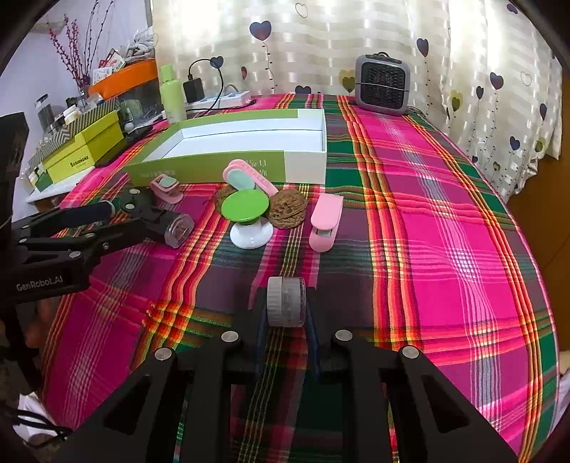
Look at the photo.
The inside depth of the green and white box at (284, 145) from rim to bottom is 3.4 cm.
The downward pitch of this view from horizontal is 47°.
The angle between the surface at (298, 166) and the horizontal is 90°.
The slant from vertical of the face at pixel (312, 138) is 88°.
